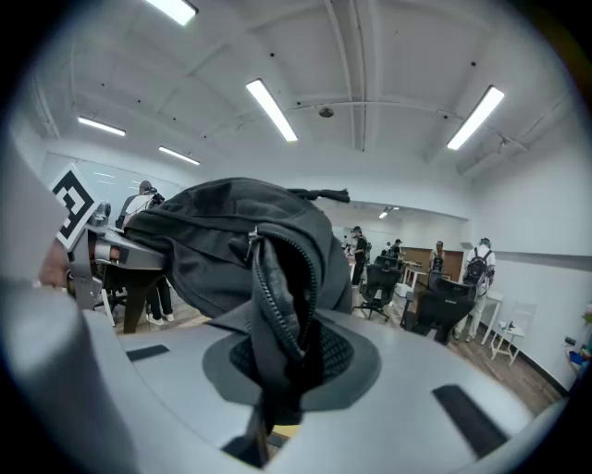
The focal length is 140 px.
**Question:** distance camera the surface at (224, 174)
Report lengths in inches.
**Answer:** 162.8 in

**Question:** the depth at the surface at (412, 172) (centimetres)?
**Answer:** 235.5 cm

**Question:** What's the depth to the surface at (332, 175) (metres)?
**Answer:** 2.976 m

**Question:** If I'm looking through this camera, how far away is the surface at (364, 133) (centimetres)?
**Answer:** 222.9 cm

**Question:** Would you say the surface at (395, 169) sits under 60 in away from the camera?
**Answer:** no

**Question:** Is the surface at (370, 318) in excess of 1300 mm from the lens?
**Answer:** yes

